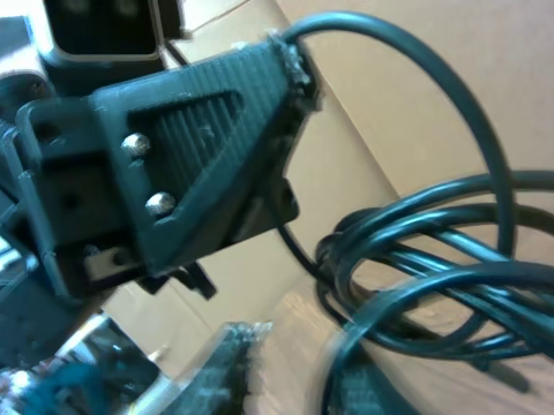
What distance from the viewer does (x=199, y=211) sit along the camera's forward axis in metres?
0.114

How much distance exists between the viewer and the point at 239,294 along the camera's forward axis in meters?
0.987

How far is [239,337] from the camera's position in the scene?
0.085m

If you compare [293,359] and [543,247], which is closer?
[543,247]

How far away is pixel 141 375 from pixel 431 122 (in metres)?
3.468

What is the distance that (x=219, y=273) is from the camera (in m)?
0.971

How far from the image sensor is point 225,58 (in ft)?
0.319

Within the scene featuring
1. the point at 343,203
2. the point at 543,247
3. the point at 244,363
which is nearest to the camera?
the point at 244,363

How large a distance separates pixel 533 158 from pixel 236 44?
737 millimetres

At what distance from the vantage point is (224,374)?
6.8 cm

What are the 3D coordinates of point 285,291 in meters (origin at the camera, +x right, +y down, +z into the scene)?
(0.025, 0.226, 1.014)

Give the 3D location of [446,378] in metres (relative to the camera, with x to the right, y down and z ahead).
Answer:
(0.216, 0.219, 0.464)

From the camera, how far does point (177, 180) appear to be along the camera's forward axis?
12.4 centimetres

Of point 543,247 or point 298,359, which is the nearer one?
point 543,247

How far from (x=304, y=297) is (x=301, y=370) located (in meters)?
0.252

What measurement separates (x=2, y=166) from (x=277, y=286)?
859mm

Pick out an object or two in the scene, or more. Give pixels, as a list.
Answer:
- looped strand (510, 281)

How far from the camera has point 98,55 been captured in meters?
0.149
